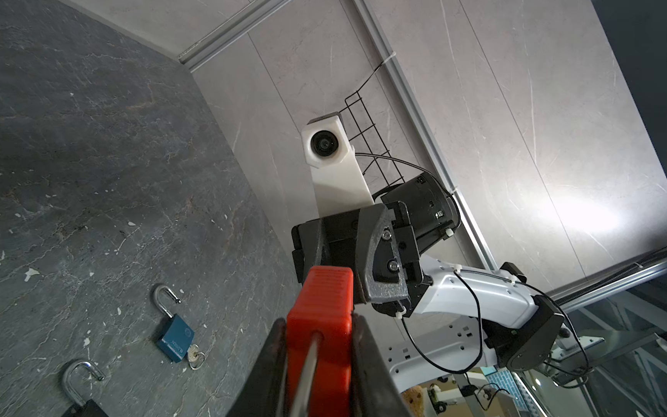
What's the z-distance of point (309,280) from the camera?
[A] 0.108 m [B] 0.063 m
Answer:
A
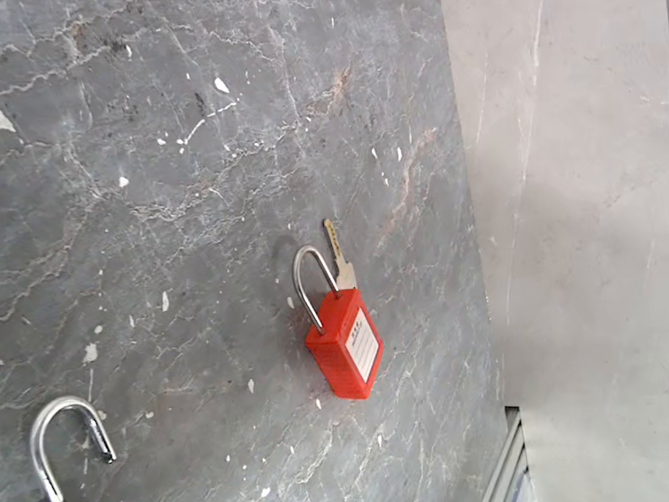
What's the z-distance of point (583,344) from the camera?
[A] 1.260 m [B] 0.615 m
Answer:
B
